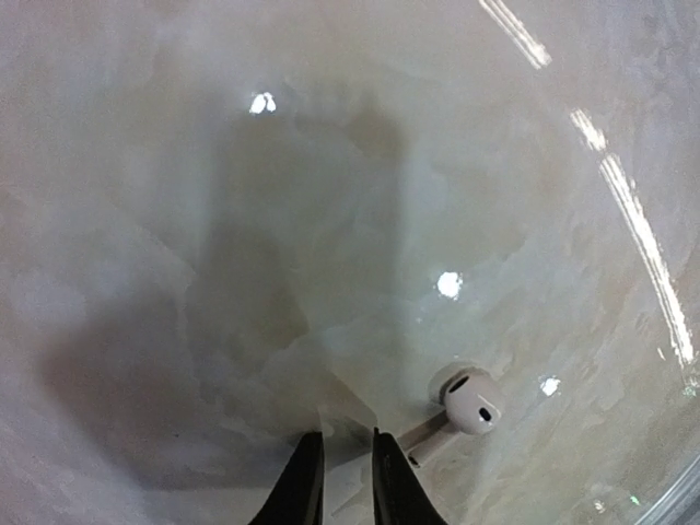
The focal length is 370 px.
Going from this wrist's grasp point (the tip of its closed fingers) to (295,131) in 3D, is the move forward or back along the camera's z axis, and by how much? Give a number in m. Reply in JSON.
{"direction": "back", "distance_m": 0.021}

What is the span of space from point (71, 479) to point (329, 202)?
0.127 m

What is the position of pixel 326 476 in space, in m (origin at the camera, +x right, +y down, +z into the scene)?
(-0.006, 0.066, 0.098)

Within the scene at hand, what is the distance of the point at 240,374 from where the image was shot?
0.085 meters

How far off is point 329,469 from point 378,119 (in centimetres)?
9.5

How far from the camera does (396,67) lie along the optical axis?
0.070 meters

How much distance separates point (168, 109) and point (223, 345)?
0.175ft

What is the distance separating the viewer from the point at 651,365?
11.3 cm

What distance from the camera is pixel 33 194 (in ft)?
0.212

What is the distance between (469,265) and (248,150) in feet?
0.184

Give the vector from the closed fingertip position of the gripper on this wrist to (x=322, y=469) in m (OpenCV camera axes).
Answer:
(-0.008, 0.008, 0.002)

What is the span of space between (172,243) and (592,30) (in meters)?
0.119

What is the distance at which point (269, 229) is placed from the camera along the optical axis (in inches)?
3.00

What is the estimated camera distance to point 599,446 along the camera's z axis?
12.2 cm

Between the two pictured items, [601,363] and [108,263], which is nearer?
[108,263]

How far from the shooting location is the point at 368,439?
3.79 inches

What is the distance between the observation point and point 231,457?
92mm

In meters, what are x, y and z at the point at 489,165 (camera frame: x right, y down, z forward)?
(0.033, -0.021, 0.079)

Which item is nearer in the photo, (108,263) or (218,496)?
(108,263)

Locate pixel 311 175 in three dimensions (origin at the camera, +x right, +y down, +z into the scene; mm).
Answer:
(-7, -17, 74)

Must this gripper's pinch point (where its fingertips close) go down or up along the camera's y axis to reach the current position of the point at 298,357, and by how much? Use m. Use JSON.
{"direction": "up", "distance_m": 0.029}

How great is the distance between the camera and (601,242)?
9.1 centimetres

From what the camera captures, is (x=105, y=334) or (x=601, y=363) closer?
(x=105, y=334)

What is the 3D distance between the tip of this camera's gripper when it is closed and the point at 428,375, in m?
0.030

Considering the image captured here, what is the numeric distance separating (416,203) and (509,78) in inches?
1.49
